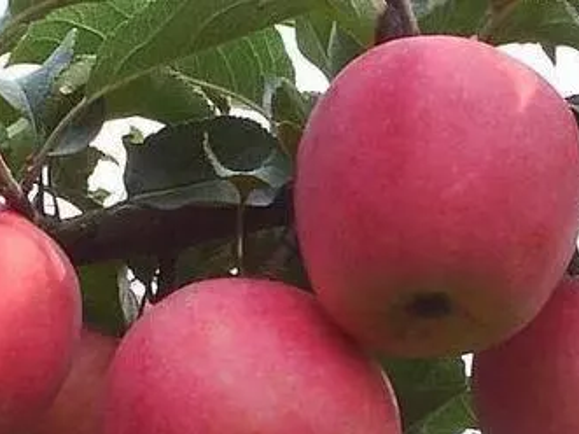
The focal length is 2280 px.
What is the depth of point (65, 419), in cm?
65.2
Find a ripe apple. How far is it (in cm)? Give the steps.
Pixel: (438, 196)
Endpoints: (410, 354), (462, 39)
Size in pixels = √((462 − 410)² + (354 − 39)²) = 319 px
True size ≈ 8.0 cm
Depth = focal length × true size / size in pixels = 2280 × 8.0 / 319 = 57.2 cm
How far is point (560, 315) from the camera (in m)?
0.62
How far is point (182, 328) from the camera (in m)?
0.59
